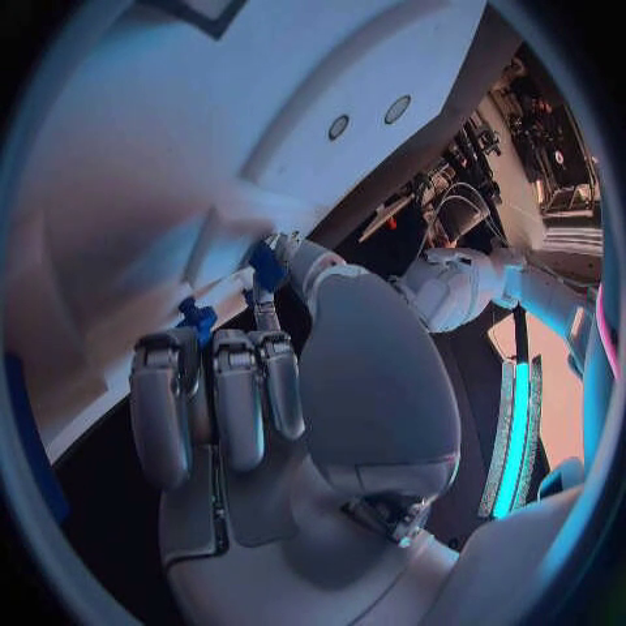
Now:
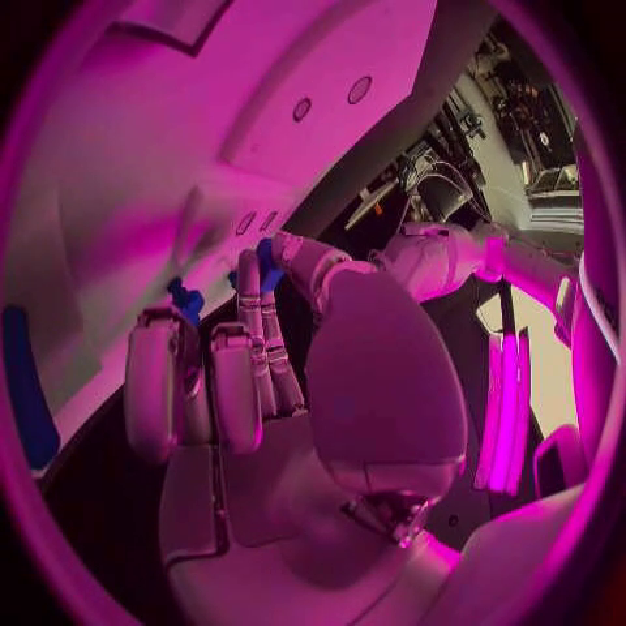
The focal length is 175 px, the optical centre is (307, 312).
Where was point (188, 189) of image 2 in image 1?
[206, 209]
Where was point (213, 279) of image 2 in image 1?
[227, 295]
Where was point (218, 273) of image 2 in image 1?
[233, 289]
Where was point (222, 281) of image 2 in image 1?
[237, 295]
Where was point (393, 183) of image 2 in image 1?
[408, 198]
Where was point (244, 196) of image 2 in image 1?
[267, 216]
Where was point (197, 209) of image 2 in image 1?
[215, 229]
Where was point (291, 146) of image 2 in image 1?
[321, 166]
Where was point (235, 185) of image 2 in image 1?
[258, 205]
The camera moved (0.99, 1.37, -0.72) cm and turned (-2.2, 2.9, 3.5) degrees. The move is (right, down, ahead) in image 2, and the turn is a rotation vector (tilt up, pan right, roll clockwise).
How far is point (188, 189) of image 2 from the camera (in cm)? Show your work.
Same point in image 1: (206, 209)
Lens distortion: too large to triangulate
Estimated depth ≈ 7.0 cm
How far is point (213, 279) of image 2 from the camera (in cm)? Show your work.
Same point in image 1: (227, 295)
Lens distortion: too large to triangulate
Estimated depth ≈ 18.6 cm
